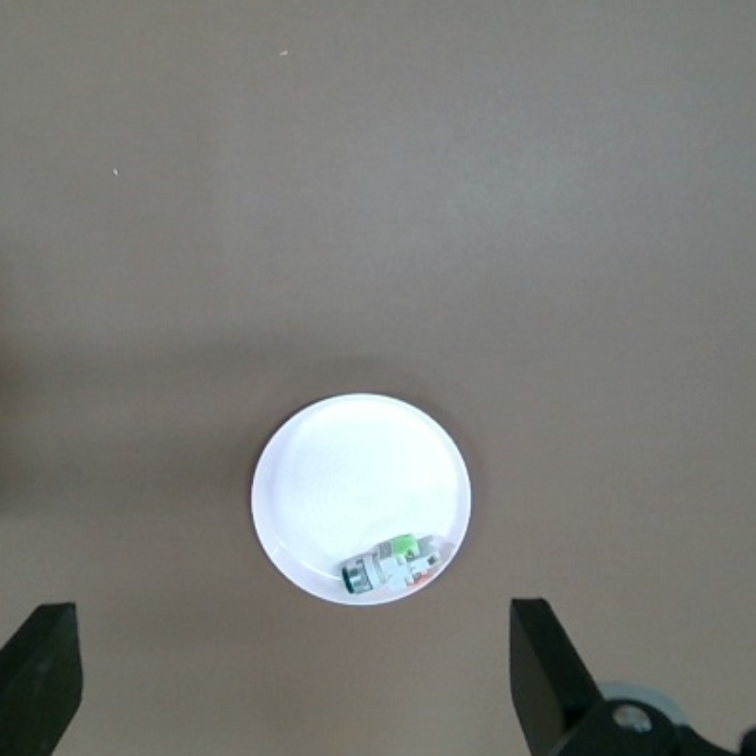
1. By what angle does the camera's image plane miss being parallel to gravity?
About 80°.
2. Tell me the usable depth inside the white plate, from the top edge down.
About 0.4 inches.
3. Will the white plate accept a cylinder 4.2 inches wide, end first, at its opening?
Yep.
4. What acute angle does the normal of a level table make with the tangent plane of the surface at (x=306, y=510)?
About 88°.
